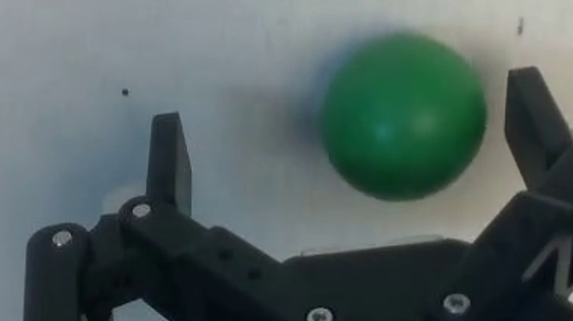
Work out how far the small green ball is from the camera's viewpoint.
~23.0 cm
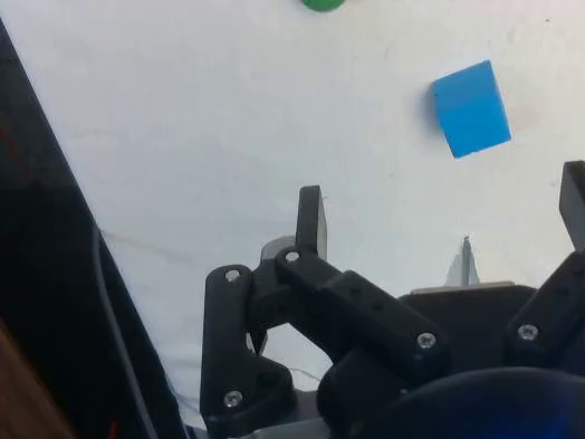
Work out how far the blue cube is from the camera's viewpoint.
~53.9 cm
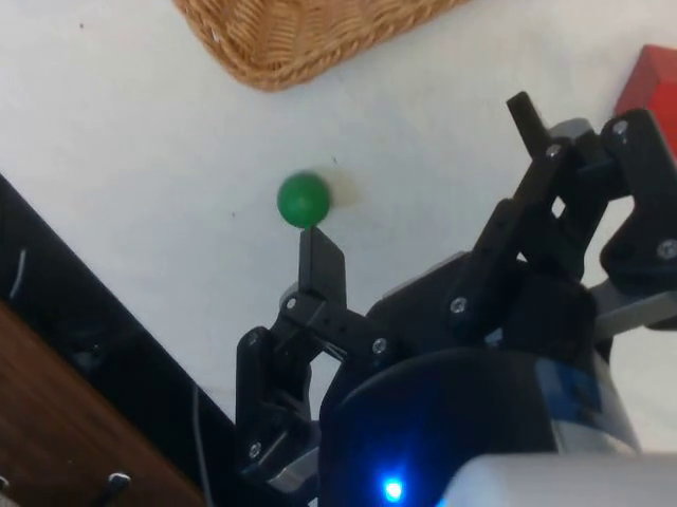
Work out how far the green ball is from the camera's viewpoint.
~49.7 cm
